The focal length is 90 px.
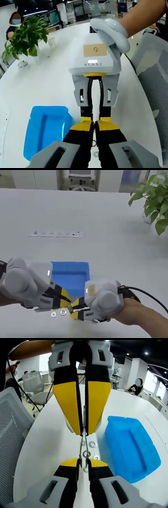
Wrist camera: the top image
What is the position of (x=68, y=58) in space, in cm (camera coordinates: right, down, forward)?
(-9.2, -14.2, 48.5)

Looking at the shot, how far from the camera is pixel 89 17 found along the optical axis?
4483 mm

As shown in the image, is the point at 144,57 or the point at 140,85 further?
the point at 144,57

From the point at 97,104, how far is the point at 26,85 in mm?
391

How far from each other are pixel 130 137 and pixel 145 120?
62 mm

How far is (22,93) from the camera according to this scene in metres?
0.378

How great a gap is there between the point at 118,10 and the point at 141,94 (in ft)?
19.793

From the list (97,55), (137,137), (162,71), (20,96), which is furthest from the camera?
(20,96)

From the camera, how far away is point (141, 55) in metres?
0.299

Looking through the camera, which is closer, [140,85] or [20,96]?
[140,85]

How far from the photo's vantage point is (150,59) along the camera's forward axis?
0.270 metres

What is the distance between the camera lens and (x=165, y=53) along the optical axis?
183 millimetres

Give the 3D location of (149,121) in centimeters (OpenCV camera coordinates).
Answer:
(17.4, 10.5, 17.5)

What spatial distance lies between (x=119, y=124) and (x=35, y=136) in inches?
9.51

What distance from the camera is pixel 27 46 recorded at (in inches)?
17.81

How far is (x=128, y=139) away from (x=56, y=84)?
32.6 cm

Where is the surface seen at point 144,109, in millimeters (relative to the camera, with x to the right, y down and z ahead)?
(171, 75, 203)

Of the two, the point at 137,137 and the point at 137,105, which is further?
the point at 137,105

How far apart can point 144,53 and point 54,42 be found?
671 mm

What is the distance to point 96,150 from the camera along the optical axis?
16.9 cm

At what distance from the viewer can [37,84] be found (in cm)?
39.6

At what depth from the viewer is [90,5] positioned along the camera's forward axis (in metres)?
3.824

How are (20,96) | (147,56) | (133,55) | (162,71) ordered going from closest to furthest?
(162,71) < (147,56) < (133,55) < (20,96)
